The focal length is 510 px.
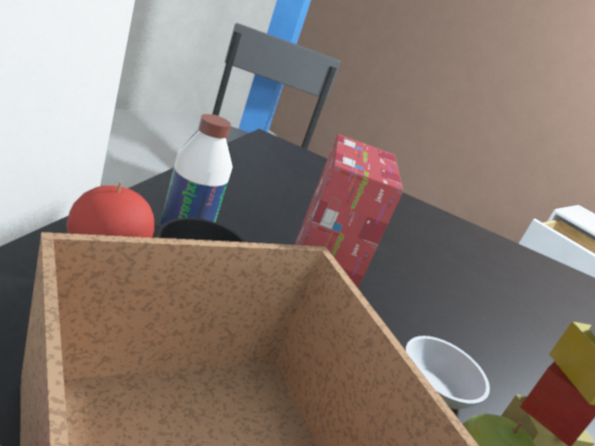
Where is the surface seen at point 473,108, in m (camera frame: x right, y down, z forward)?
(0.895, -0.583, 2.605)

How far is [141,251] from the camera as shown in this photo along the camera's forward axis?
1.082ft

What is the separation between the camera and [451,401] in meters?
0.444

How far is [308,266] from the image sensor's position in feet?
1.309

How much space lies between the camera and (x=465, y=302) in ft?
2.168

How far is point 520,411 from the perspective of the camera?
0.430 m

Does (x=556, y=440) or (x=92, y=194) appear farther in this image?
(x=92, y=194)

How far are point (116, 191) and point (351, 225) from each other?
0.217 meters

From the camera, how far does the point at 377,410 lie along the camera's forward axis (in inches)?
12.98

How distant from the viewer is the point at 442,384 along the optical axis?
49.5 cm

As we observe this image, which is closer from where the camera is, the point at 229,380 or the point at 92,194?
the point at 229,380

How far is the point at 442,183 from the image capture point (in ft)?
9.086

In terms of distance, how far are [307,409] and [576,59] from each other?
7.787 ft

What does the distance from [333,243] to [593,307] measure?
56.2 cm

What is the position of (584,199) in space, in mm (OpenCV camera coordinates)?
(1273, -106, 2273)

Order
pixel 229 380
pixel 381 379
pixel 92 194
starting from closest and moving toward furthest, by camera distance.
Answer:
pixel 381 379
pixel 229 380
pixel 92 194

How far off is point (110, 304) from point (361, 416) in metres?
0.182
